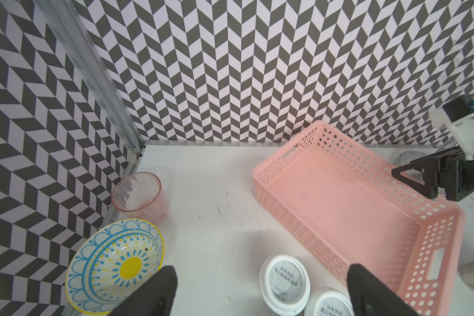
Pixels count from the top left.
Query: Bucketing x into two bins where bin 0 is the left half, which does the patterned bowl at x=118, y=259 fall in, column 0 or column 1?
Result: column 0
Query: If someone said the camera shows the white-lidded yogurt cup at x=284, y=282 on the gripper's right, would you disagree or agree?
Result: agree
